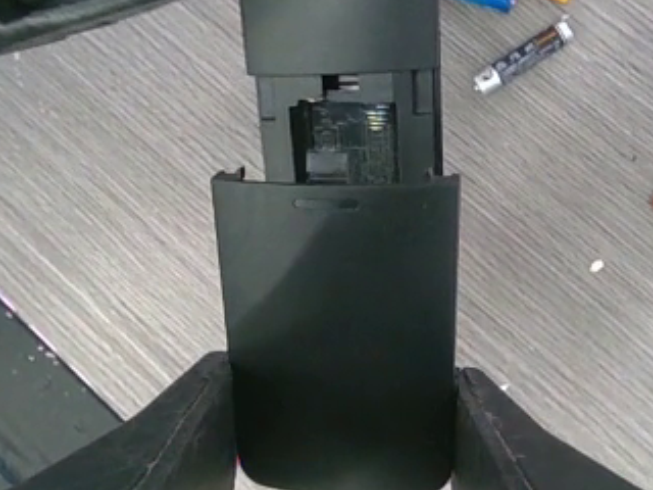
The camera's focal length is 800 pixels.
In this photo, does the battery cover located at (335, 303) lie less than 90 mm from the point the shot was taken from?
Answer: no
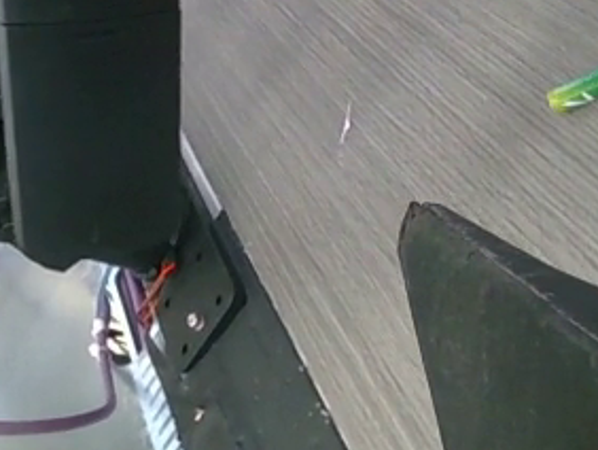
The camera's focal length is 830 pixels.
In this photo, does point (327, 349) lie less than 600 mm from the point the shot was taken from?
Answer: yes
